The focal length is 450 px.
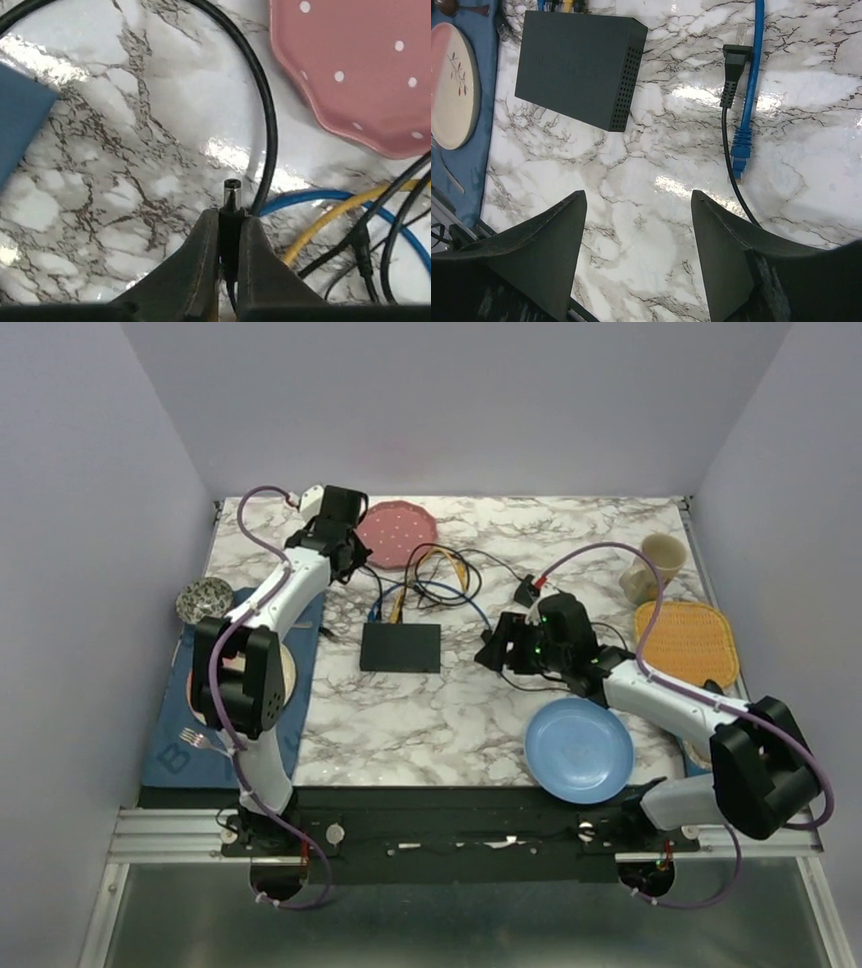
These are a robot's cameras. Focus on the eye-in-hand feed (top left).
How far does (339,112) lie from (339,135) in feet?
0.053

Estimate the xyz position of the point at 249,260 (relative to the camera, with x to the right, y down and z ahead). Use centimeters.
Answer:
(0.8, 2.2, 10.0)

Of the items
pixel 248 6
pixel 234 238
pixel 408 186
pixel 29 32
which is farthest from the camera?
pixel 408 186

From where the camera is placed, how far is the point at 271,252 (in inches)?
4.21

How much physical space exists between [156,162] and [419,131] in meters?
0.165

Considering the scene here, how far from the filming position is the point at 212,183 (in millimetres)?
260

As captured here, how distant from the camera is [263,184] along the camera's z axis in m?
0.258

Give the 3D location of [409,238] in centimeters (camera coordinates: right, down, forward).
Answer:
(13.3, 5.4, 29.4)

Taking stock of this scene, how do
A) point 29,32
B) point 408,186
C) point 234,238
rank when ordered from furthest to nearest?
point 408,186 → point 29,32 → point 234,238

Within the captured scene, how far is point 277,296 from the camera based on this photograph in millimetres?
80

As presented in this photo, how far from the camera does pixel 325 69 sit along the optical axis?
0.840 ft

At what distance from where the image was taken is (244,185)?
0.265 meters

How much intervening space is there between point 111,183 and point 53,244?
0.045 meters

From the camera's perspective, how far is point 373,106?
26.7 cm

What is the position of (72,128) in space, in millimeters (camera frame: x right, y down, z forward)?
(-74, -17, 240)

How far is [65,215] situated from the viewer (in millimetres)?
245

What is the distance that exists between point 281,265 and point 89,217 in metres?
0.171

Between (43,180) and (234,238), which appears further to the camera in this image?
(43,180)

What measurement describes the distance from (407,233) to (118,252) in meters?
0.188

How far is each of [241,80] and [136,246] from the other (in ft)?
0.364

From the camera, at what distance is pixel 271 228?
0.273m

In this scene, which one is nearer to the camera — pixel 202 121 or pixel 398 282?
pixel 202 121
